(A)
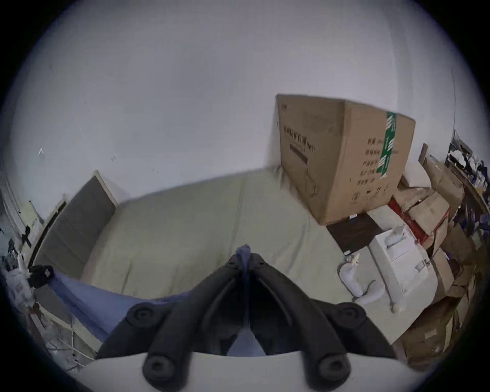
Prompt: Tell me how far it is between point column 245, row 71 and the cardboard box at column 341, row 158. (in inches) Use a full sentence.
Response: The Euclidean distance from point column 245, row 71 to the cardboard box at column 341, row 158 measures 28.4 inches.

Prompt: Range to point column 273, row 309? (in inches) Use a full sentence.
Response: From the viewpoint of this photo, point column 273, row 309 is 2.4 inches away.

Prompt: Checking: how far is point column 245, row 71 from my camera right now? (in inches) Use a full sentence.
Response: Point column 245, row 71 appears at a camera distance of 25.1 inches.

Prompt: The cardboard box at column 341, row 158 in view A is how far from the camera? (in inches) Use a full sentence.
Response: In camera coordinates, the cardboard box at column 341, row 158 in view A has a depth of 15.1 inches.

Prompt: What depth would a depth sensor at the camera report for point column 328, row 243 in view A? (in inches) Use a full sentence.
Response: Point column 328, row 243 in view A is at a depth of 19.7 inches.

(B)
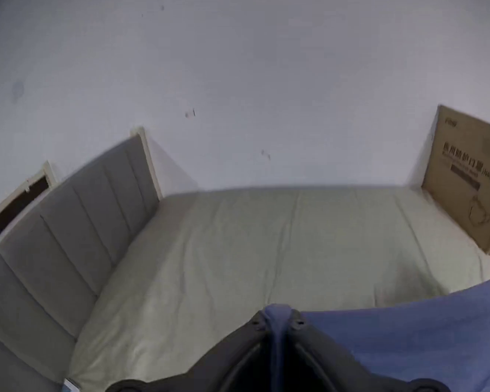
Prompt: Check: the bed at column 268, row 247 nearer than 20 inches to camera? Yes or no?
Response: no

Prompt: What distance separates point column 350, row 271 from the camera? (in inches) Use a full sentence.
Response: Point column 350, row 271 has a depth from the camera of 20.6 inches.

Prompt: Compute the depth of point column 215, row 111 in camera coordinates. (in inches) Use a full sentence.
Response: Looking through the camera, point column 215, row 111 is about 35.9 inches away.

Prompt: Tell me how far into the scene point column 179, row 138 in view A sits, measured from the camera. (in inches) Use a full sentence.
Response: Relative to the camera, point column 179, row 138 in view A sits at a depth of 32.9 inches.

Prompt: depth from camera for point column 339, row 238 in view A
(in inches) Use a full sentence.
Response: The image puts point column 339, row 238 in view A at a depth of 19.8 inches.

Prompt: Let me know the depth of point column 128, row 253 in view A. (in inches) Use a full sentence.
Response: Point column 128, row 253 in view A appears at a camera distance of 22.5 inches.

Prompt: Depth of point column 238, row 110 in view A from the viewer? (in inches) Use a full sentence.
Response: The camera depth at point column 238, row 110 in view A is 30.9 inches.

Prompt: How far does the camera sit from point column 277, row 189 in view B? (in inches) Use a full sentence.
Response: Seen from the camera, point column 277, row 189 in view B lies at a depth of 40.1 inches.

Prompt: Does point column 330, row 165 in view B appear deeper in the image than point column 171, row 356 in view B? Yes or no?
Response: yes

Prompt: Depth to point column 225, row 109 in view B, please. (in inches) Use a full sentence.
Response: Point column 225, row 109 in view B has a depth from the camera of 35.6 inches.

